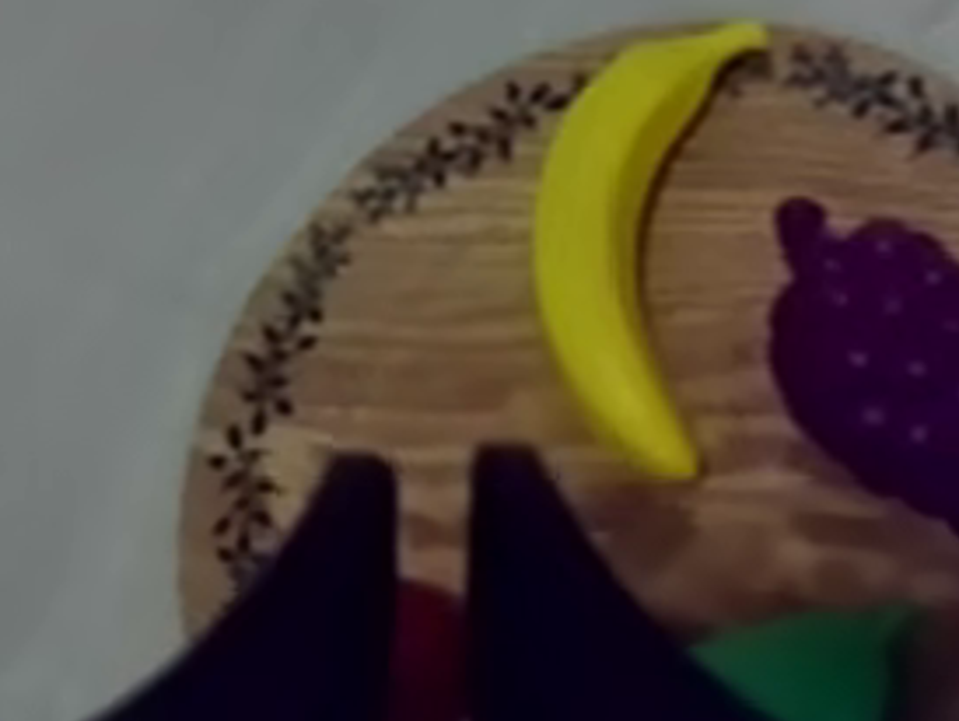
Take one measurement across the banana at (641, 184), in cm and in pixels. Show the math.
Physical size ~ 12.7 cm
Endpoints: (600, 436), (665, 38)
Apparent size = sqrt((665 - 600)**2 + (436 - 38)**2) = 403 px
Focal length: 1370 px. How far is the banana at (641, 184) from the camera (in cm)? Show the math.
Distance = focal length * physical size / apparent size = 1370 * 12.7 / 403 = 43.2 cm
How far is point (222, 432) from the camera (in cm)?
44.5
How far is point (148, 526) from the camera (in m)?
0.44
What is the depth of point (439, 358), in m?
0.43
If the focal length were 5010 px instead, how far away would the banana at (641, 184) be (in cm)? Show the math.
Distance = focal length * physical size / apparent size = 5010 * 12.7 / 403 = 157.9 cm
